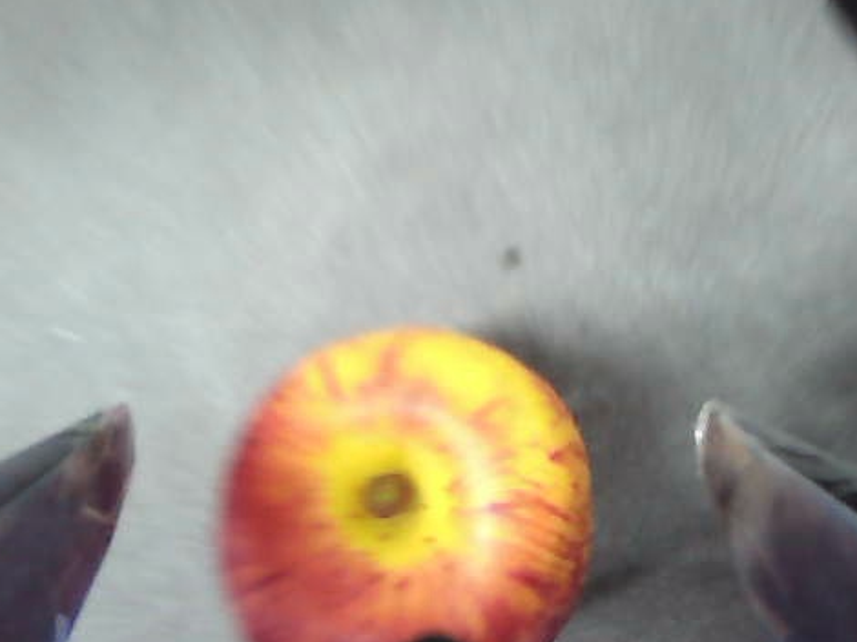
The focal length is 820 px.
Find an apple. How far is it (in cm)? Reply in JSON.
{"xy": [405, 497], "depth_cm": 13.4}
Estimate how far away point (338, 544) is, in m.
0.133
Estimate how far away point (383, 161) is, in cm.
21.2
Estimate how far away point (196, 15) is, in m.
0.224
